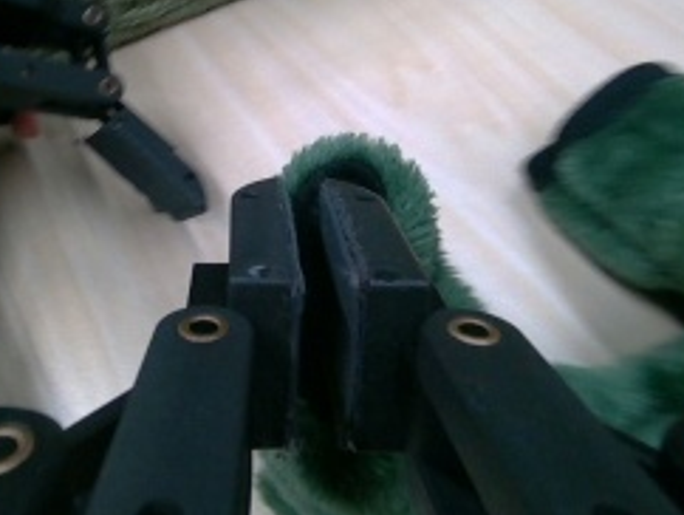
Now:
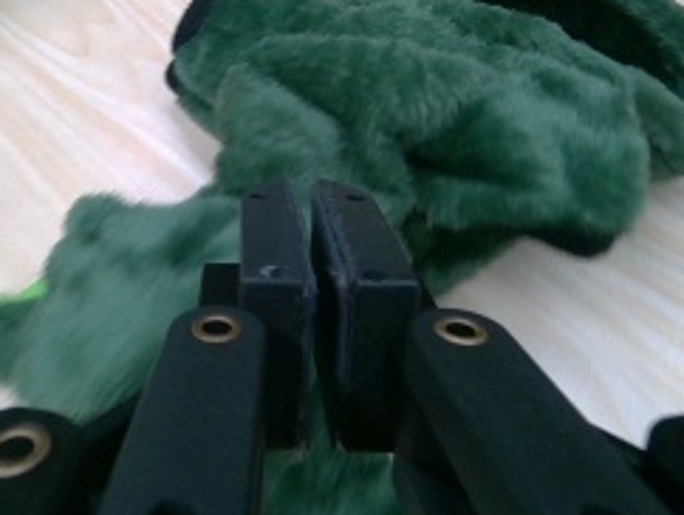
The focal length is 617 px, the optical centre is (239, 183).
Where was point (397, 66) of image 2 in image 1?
out of view
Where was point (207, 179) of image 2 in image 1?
[574, 309]
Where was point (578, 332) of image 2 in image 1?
out of view
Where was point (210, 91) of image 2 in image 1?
[626, 213]
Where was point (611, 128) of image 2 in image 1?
out of view
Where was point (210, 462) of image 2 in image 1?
on the gripper
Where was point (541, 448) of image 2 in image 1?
on the gripper
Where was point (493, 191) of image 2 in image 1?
out of view
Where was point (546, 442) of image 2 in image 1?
on the gripper
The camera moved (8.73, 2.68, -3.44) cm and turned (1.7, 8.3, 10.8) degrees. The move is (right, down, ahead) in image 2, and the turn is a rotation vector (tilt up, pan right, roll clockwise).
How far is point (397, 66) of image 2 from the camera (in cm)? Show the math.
In image 1: out of view, so can't triangulate
Depth by eye ≈ 16.7 cm
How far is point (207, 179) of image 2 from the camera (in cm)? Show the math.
In image 1: (574, 309)
Lens distortion: small
With the camera's turn undone = (574, 309) rotated by (-1.7, -8.3, -10.8) degrees = (485, 266)
Parallax in x = 485 - 207 = 278 px
Pixels from centre = 485 - 239 = 246 px
Depth = (focal length × move right - pixels from centre × move ahead) / parallax = (617 × 8.73 - 246 × (-3.44)) / 278 = (5386.41 - (-846.24)) / 278 = 6232.65 / 278 = 22.4 cm
